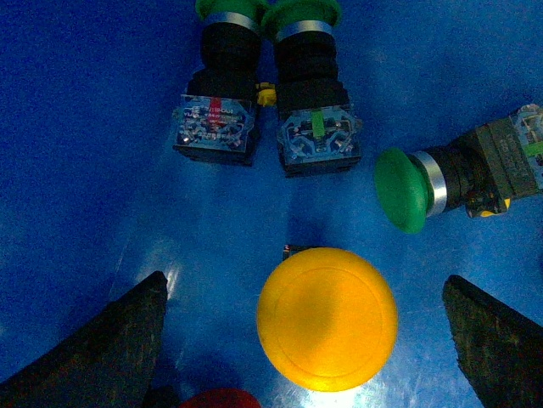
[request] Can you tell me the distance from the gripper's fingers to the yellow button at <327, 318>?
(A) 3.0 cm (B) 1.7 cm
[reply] B
